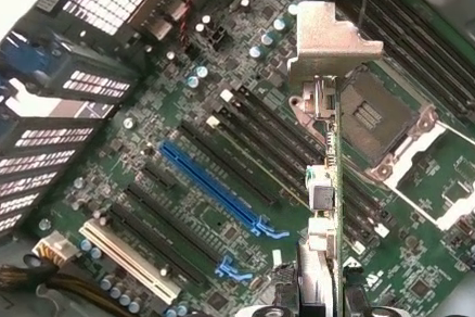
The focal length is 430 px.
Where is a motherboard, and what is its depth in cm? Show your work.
Location: (193, 177)
Edge pixels: (148, 49), (454, 285)
Size in the image = √((454 - 148)² + (285 - 49)²) = 386 px
Actual size ≈ 29.4 cm
Depth = focal length · actual size / size in the image = 430 · 29.4 / 386 = 32.8 cm
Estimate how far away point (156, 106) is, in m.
0.32
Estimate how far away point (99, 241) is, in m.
0.31
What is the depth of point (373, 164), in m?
0.32
